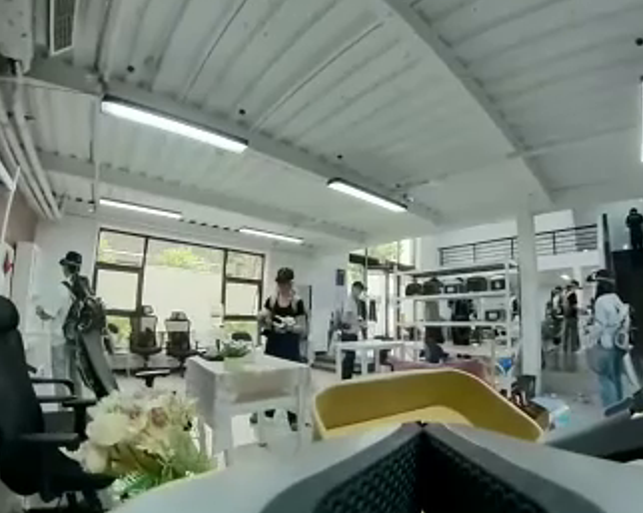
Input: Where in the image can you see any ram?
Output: Can't see any ram
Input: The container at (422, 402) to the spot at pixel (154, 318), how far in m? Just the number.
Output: 6.87
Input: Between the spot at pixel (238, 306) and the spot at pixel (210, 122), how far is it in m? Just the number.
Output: 3.89
